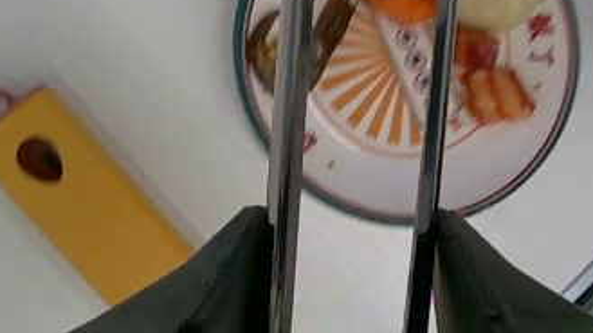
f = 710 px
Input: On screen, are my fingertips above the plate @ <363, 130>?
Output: No.
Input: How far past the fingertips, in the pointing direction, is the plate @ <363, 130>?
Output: About 18.4 cm along the axis.
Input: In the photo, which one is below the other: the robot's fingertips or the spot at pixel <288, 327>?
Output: The spot at pixel <288, 327> appears below the robot's fingertips in the photo.
